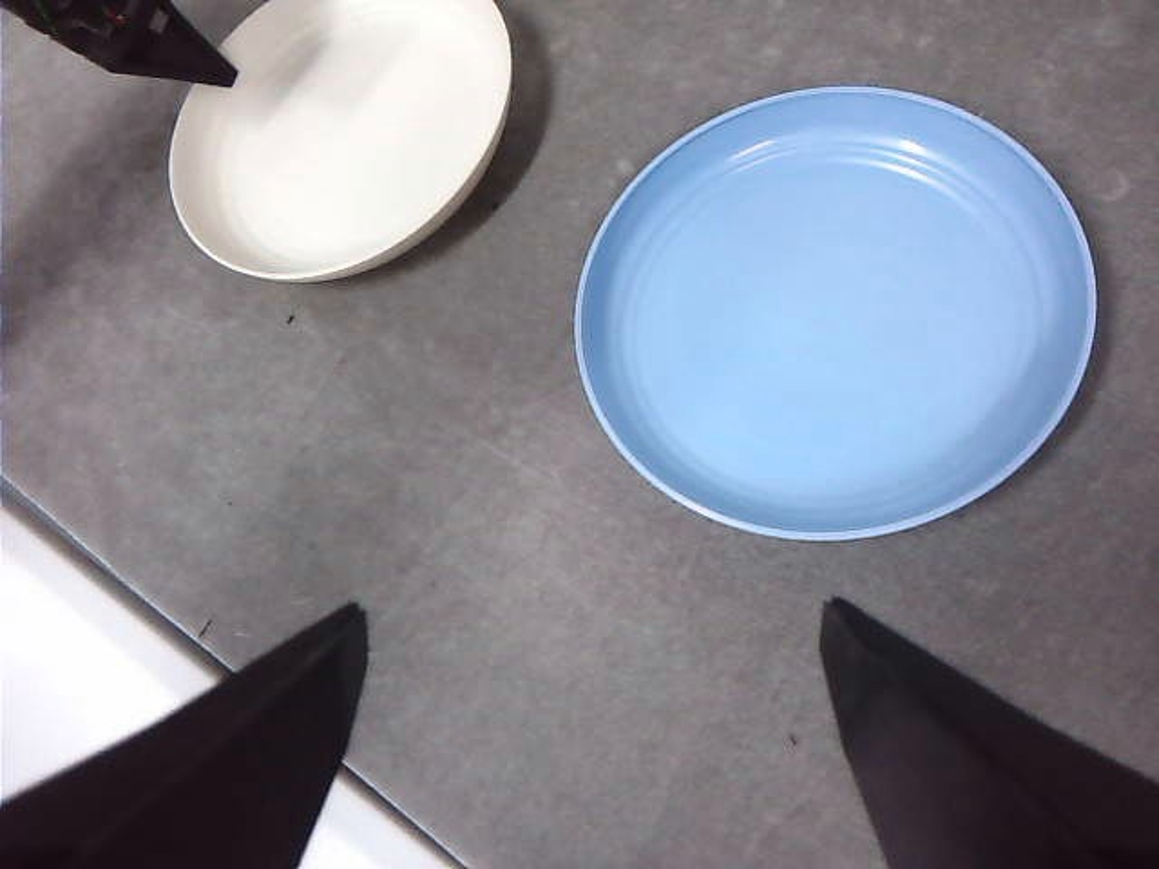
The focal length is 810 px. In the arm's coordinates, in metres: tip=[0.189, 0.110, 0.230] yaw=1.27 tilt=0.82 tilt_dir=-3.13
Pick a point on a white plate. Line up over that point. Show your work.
White plate: at (346, 136)
Spot straight below the gripper: (759, 720)
Error right in the image ~ -0.197 m
Error up in the image ~ 0.298 m
Image right, in the arm's axes = (cos(yaw), sin(yaw)) = (cos(1.27), sin(1.27)) = (0.296, 0.955)
Image up, in the arm's axes = (-sin(yaw), cos(yaw)) = (-0.955, 0.296)
Move = error right * image right + error up * image up = -0.197 * (0.296, 0.955) + 0.298 * (-0.955, 0.296) = (-0.343, -0.100) m
Target = tip + move = (0.189, 0.110) + (-0.343, -0.100) = (-0.154, 0.010) m
Distance to move = sqrt((-0.343)**2 + (-0.100)**2) = 0.357 m
Lined up before the move (within 0.02 m)? 0.357 >= 0.02, so no
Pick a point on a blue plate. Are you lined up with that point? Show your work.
Blue plate: at (833, 308)
Spot straight below the gripper: (759, 720)
Error right in the image ~ 0.043 m
Error up in the image ~ 0.165 m
Image right, in the arm's axes = (cos(yaw), sin(yaw)) = (cos(1.27), sin(1.27)) = (0.296, 0.955)
Image up, in the arm's axes = (-sin(yaw), cos(yaw)) = (-0.955, 0.296)
Move = error right * image right + error up * image up = 0.043 * (0.296, 0.955) + 0.165 * (-0.955, 0.296) = (-0.145, 0.090) m
Target = tip + move = (0.189, 0.110) + (-0.145, 0.090) = (0.044, 0.200) m
Distance to move = sqrt((-0.145)**2 + 0.090**2) = 0.171 m
Lined up (within 0.02 m)? 0.171 >= 0.02, so no
